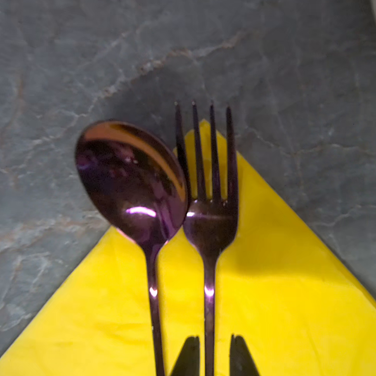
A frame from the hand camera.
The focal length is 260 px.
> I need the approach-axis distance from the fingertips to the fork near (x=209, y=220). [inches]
Approximately 1.2 inches.
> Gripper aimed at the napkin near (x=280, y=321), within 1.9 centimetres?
no
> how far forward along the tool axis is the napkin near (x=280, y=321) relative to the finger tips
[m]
0.024 metres ahead.
